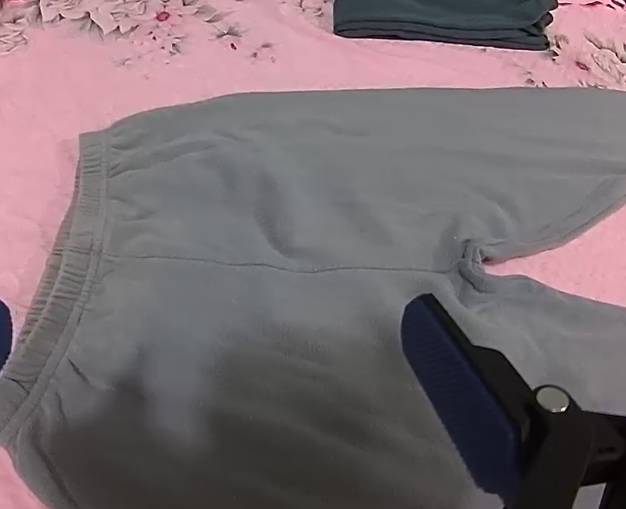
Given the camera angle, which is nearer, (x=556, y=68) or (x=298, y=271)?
(x=298, y=271)

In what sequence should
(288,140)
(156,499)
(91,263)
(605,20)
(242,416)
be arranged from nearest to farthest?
(156,499) → (242,416) → (91,263) → (288,140) → (605,20)

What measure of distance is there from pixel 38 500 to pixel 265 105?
0.288m

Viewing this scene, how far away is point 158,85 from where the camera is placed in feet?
1.121

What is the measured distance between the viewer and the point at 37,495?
0.161 meters

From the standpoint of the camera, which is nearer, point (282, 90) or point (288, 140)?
point (288, 140)

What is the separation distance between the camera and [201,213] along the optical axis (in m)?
0.264

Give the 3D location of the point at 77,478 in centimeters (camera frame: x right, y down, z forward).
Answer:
(-9.2, 10.1, 17.3)

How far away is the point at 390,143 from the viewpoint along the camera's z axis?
332mm

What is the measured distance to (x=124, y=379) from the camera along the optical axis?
206 mm

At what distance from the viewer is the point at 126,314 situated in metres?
0.224

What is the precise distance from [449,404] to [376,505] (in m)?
0.118

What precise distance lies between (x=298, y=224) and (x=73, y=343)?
5.40 inches

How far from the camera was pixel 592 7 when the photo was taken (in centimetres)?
53.0

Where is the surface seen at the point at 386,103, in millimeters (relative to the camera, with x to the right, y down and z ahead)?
(60, -114, 358)

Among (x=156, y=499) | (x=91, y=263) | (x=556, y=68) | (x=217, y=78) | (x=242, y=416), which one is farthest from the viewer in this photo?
(x=556, y=68)

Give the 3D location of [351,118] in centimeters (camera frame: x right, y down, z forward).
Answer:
(3.0, -9.8, 34.3)

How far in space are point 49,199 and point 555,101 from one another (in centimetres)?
42.5

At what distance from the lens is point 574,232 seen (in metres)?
0.300

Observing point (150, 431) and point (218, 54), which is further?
point (218, 54)

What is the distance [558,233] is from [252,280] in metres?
0.207

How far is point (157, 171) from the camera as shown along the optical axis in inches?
10.75

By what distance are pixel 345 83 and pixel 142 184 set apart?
0.621 ft
